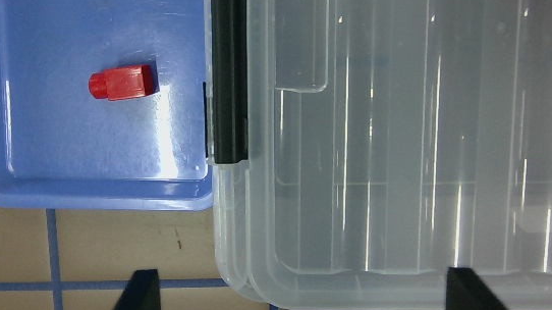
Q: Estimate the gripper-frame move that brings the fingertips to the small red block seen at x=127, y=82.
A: left by 0.151 m, then up by 0.047 m, then forward by 0.306 m
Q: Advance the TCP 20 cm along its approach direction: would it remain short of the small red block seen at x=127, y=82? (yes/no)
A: yes
